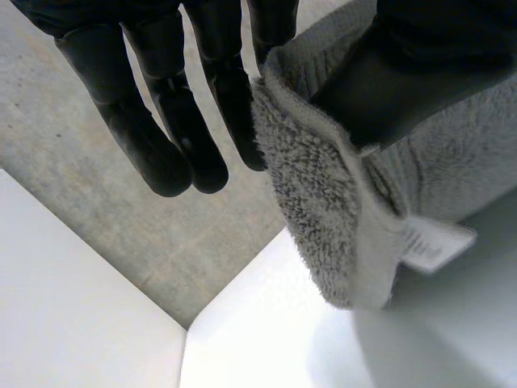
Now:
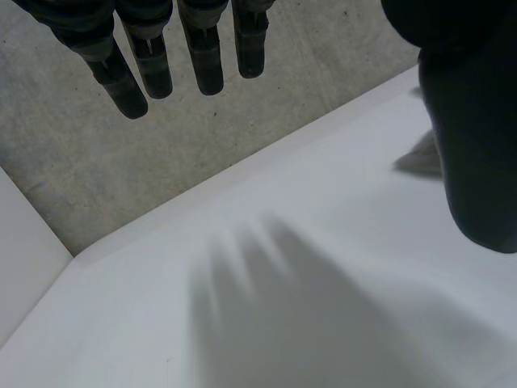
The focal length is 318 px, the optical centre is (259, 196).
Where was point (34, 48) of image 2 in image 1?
[124, 178]
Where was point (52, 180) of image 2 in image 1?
[156, 272]
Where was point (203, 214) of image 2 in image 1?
[288, 273]
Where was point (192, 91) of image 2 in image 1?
[244, 171]
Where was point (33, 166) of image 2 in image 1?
[140, 265]
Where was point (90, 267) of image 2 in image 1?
[209, 336]
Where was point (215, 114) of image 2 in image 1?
[266, 183]
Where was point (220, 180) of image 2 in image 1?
[288, 237]
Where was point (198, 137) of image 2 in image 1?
[258, 205]
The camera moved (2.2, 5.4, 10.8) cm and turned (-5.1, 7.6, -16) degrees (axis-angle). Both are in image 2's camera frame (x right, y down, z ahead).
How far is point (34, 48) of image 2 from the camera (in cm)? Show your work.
In image 1: (124, 178)
Lens distortion: small
With the camera's turn undone = (124, 178) rotated by (5.1, -7.6, 16) degrees = (84, 102)
Disparity in y = 102 - 48 = 54 px
Pixels from centre = 102 - 196 = -94 px
Depth = (focal length * move down - pixels from centre * move ahead) / disparity = (318 * 5.4 - (-94) * 10.8) / 54 = (1717.2 - (-1015.2)) / 54 = 2732.4 / 54 = 50.6 cm
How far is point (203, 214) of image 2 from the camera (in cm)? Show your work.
In image 1: (288, 273)
Lens distortion: small
With the camera's turn undone = (288, 273) rotated by (5.1, -7.6, 16) degrees = (228, 243)
Disparity in y = 243 - 214 = 29 px
Pixels from centre = 243 - 196 = 47 px
Depth = (focal length * move down - pixels from centre * move ahead) / disparity = (318 * 5.4 - 47 * 10.8) / 29 = (1717.2 - 507.6) / 29 = 1209.6 / 29 = 41.7 cm
